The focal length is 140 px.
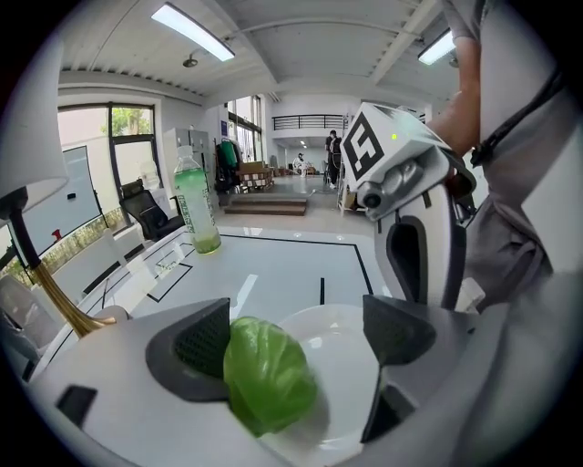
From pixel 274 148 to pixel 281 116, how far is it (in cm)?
163.2

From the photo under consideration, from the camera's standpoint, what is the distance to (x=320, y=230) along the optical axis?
213.0cm

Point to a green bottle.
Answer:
(196, 206)

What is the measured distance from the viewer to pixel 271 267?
242mm

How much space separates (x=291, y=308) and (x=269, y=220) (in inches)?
97.78

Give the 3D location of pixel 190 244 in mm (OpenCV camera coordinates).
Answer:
(-269, 32, 309)

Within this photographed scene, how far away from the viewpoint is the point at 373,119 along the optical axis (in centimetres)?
10.2

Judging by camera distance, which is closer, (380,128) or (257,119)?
(380,128)

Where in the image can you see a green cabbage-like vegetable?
(270, 374)

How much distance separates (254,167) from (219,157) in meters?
0.92

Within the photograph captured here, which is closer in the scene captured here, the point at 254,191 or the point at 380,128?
the point at 380,128

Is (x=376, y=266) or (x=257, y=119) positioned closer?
(x=376, y=266)

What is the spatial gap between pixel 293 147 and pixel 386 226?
6921mm

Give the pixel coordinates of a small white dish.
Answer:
[345,350]

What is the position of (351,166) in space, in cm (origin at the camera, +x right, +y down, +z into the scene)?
(6.4, -7.4, 13.8)

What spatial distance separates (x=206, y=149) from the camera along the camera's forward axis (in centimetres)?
238.4

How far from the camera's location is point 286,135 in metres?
5.72

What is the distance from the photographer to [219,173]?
293.2 cm

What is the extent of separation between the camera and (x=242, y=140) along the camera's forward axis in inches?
179.78

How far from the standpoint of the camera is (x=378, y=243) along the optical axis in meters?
0.14
